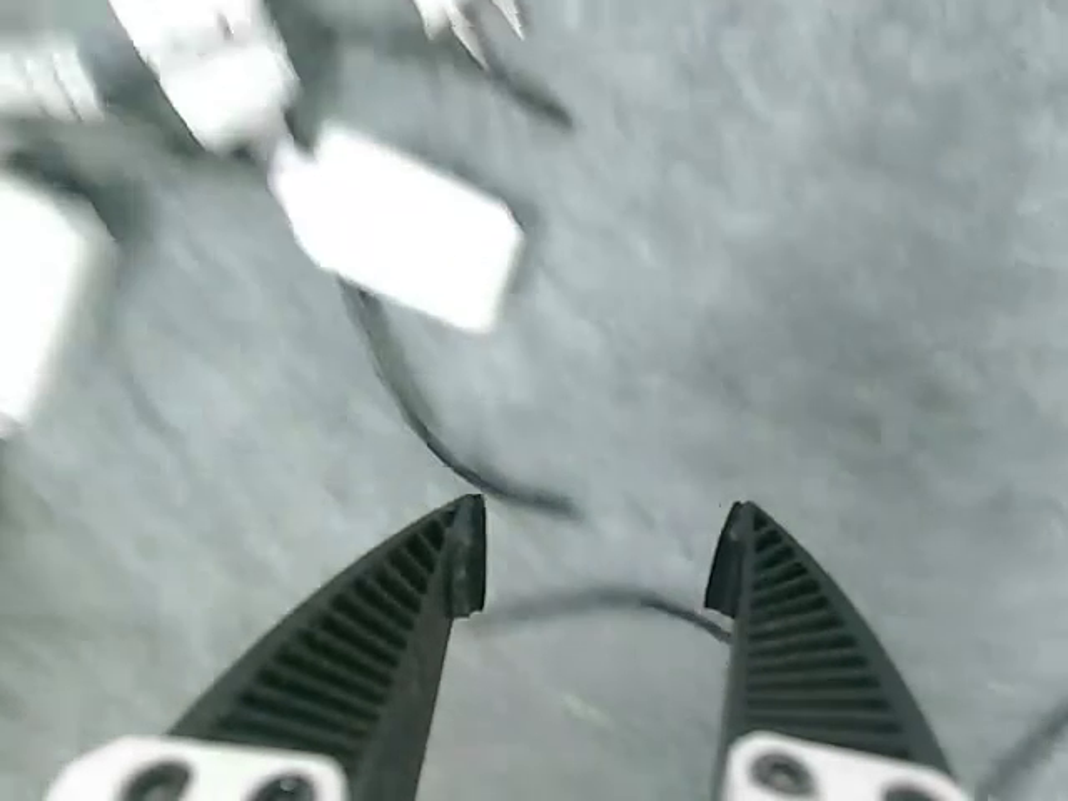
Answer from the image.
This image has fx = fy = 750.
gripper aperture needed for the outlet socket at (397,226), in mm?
36 millimeters or so.
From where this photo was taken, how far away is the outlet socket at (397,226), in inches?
7.4 inches or so.
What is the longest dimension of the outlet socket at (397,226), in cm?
Looks like 6.8 centimeters.
